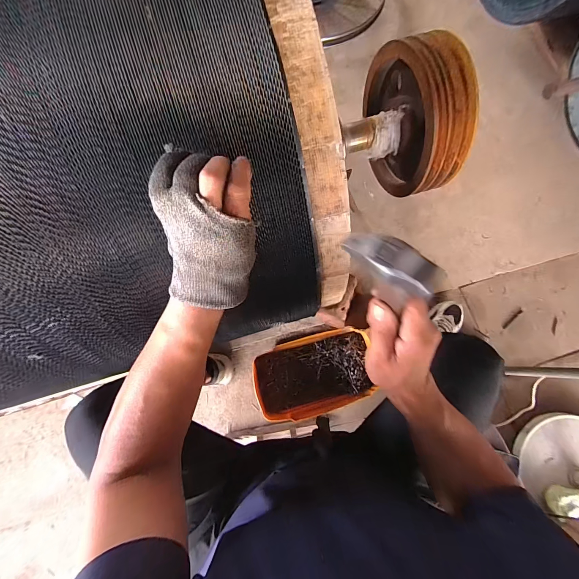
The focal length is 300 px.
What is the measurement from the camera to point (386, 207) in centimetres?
102.6

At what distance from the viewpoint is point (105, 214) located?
0.31m

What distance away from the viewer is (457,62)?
1.649ft

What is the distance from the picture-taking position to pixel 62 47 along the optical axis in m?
0.28

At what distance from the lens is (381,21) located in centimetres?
115.7

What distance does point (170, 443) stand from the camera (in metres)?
0.32

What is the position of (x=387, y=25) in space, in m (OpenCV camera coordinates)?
(0.377, -1.015, 1.152)

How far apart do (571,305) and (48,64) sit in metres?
1.36

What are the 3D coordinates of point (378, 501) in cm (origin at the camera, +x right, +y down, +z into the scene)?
(9.8, 23.4, 33.1)

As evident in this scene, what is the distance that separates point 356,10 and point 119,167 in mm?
1343

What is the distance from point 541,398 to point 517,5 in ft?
4.32

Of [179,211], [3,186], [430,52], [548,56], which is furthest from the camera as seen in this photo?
[548,56]

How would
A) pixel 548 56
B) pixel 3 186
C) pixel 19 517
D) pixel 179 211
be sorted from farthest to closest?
pixel 548 56 > pixel 19 517 > pixel 3 186 > pixel 179 211

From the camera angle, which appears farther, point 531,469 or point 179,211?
point 531,469

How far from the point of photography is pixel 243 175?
10.52 inches

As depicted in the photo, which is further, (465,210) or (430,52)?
(465,210)

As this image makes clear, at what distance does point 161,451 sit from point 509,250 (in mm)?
1189

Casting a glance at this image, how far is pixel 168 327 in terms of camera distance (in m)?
0.32

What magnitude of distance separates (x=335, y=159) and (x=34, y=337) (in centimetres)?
41.0

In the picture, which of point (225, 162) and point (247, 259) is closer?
point (225, 162)

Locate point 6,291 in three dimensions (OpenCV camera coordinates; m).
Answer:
(-0.301, 0.002, 0.319)

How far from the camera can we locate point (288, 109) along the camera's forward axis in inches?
12.16

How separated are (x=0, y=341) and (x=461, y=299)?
109.2 centimetres
